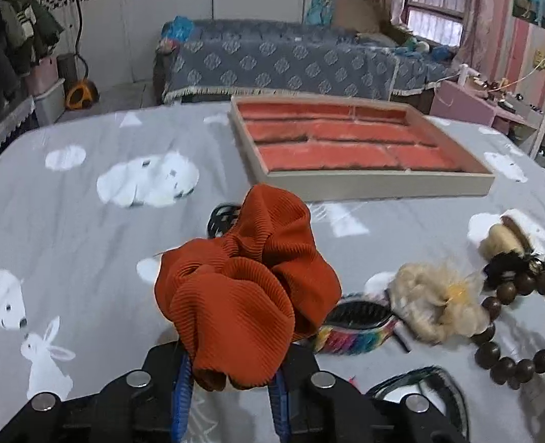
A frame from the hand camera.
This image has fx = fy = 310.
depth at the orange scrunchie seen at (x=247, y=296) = 8.8 centimetres
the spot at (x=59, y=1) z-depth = 208.5 centimetres
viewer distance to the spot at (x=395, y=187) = 32.2 centimetres
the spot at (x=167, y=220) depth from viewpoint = 27.0 centimetres
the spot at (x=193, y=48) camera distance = 131.0 centimetres
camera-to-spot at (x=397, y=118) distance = 53.6 centimetres
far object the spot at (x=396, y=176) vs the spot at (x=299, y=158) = The spot at (x=299, y=158)
